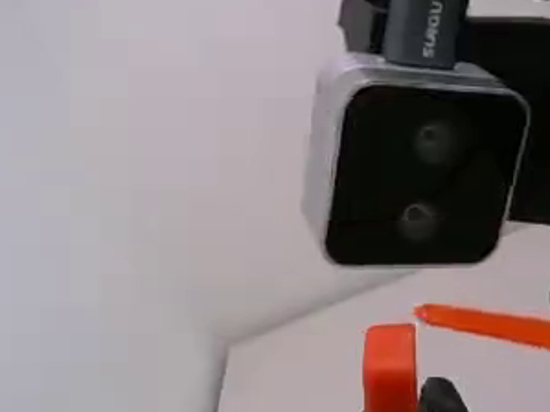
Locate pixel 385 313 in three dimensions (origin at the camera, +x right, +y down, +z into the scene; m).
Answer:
(0.141, 0.137, 0.915)

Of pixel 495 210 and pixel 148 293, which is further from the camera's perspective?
pixel 148 293

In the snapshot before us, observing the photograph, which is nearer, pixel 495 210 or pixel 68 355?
pixel 495 210

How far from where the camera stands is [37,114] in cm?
82.9

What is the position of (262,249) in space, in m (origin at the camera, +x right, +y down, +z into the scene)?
(-0.014, 0.056, 0.970)

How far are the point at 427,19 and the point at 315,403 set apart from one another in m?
0.727

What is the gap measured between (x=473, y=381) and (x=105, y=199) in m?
0.473

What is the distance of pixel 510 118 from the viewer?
14.7 centimetres

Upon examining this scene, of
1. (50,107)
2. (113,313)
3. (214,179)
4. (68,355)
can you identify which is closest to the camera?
(68,355)

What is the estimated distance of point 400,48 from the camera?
0.480 feet

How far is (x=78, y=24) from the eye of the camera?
0.859m

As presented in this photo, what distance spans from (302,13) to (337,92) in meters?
0.721

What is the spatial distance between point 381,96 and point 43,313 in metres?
0.606

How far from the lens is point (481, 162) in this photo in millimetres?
150

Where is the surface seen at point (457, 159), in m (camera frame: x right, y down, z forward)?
(0.039, -0.010, 0.149)

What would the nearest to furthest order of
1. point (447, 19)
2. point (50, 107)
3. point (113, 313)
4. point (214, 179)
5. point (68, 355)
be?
point (447, 19), point (68, 355), point (113, 313), point (50, 107), point (214, 179)

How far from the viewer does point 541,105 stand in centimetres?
15.9

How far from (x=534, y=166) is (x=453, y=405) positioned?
0.320 ft

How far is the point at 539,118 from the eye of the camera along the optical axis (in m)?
0.161

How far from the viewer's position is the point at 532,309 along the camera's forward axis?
77.0 cm

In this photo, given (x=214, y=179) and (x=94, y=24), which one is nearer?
(x=94, y=24)

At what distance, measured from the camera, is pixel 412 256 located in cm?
15.7

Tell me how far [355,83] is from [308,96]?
746 millimetres
